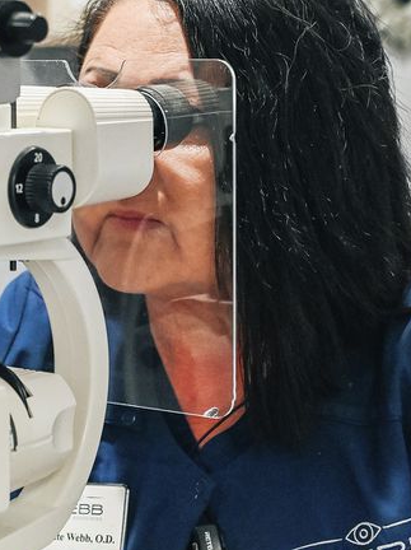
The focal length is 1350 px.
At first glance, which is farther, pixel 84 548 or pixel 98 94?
pixel 84 548

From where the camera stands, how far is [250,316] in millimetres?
1251

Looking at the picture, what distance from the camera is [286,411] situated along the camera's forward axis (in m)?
1.22

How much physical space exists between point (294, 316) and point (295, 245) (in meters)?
0.07

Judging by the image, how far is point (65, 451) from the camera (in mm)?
993

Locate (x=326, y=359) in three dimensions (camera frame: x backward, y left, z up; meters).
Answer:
(-1.26, -0.11, -0.08)

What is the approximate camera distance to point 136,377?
118cm

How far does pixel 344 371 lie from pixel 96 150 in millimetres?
435

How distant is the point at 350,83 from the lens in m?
1.29

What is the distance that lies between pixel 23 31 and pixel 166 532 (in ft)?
1.92

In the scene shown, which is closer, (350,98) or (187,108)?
(187,108)

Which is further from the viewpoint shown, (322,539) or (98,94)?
(322,539)

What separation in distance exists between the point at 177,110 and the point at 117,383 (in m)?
0.25

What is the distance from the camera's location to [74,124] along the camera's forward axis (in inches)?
36.7

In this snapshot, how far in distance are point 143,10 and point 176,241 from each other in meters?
0.24

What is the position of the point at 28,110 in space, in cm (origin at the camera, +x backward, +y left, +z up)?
(-93, 12, 11)

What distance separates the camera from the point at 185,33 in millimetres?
1245

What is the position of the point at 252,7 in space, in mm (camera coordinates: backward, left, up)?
(-1250, -41, 241)

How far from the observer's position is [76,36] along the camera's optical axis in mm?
1433

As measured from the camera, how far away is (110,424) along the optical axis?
4.22 feet

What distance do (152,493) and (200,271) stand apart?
0.70 ft
